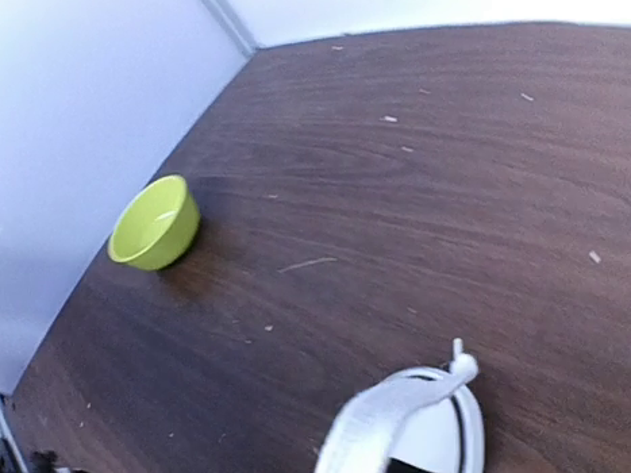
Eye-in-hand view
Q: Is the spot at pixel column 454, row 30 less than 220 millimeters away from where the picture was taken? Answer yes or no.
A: no
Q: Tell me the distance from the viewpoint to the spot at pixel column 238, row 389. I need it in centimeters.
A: It's roughly 34.5 centimeters from the lens.
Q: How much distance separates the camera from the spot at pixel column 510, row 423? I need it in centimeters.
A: 23.2 centimeters or so.
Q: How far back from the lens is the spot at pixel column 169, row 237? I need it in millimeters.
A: Its depth is about 443 millimeters.
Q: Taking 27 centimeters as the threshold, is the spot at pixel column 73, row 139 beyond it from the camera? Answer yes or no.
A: yes
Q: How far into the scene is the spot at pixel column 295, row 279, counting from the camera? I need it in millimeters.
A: Roughly 385 millimeters from the viewpoint.
